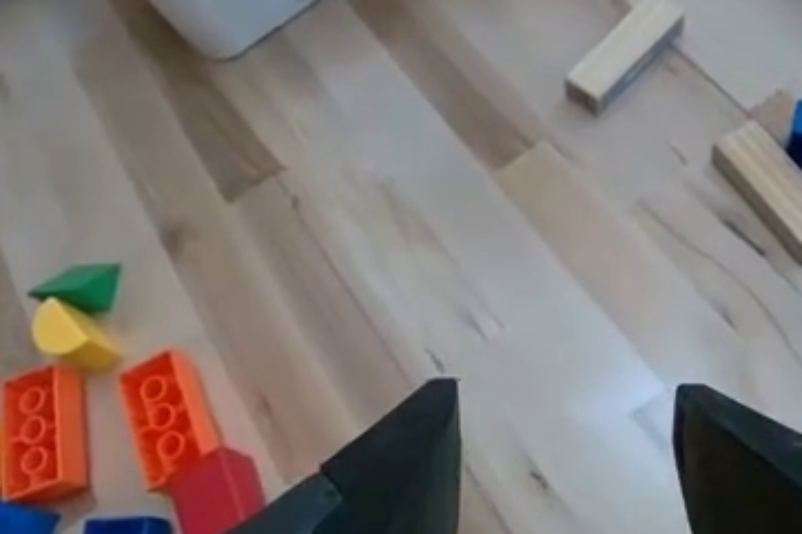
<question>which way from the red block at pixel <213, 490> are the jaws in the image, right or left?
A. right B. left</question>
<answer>A</answer>
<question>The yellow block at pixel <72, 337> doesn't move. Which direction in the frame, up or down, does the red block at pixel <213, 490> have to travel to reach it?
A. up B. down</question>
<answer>A</answer>
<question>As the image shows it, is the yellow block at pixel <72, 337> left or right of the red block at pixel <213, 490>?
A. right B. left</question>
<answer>B</answer>
